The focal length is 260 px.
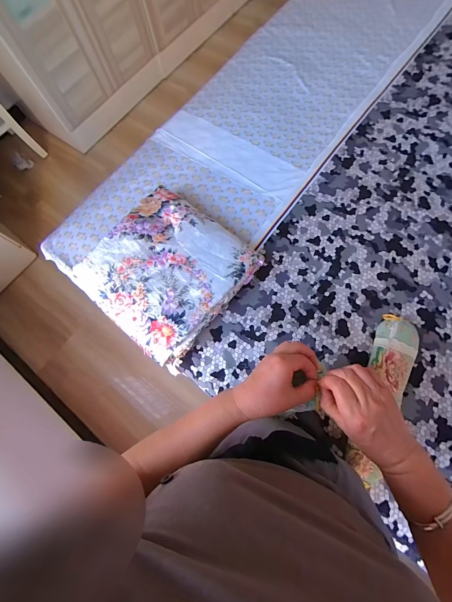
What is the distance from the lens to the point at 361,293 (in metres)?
0.740

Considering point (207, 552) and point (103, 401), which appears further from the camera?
point (103, 401)

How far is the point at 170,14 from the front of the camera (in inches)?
67.52

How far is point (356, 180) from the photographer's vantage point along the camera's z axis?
2.855 feet

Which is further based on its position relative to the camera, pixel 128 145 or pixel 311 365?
pixel 128 145

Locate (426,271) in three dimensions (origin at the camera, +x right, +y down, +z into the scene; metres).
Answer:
(0.575, -0.085, 0.749)

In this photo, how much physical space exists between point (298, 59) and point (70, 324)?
5.374ft

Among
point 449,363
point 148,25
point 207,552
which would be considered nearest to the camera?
point 207,552

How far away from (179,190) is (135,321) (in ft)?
1.594

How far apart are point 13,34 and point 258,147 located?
1.248 m

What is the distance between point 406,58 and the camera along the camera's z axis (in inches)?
41.22

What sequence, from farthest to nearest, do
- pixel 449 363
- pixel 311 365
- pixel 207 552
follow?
pixel 449 363
pixel 311 365
pixel 207 552

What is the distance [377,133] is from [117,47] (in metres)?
1.617

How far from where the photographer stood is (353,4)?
3.923 feet

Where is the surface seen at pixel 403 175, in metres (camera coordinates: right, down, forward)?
(0.594, -0.421, 0.872)

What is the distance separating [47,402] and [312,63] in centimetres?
183.0

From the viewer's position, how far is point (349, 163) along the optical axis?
0.893m

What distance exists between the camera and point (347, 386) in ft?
0.976

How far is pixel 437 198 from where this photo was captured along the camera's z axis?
0.833 m

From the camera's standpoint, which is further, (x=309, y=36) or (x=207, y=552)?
(x=309, y=36)

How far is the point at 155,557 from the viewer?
0.514ft

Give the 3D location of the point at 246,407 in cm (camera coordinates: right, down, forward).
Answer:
(2.4, 12.5, 30.5)

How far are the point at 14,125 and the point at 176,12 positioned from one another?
51.01 inches
